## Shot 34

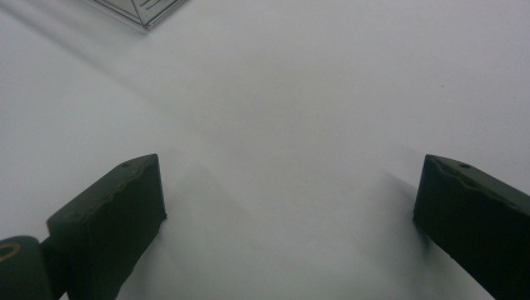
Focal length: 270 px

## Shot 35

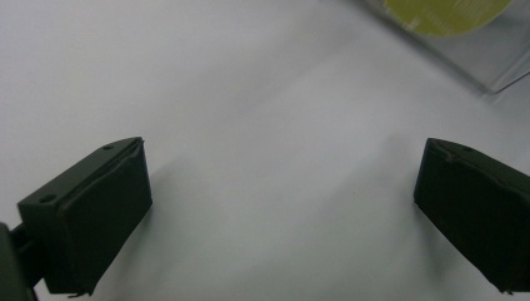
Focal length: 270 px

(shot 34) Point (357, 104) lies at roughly 11.8 centimeters from the camera.
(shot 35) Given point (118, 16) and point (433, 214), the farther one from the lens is point (118, 16).
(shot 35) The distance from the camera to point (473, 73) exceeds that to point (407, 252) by 3.0 centimeters.
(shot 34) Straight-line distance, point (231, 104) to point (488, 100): 11.2 centimeters.
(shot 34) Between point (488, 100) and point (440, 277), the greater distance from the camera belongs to point (488, 100).
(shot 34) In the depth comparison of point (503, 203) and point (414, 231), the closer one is point (503, 203).
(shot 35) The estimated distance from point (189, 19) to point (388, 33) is 9.7 centimeters.
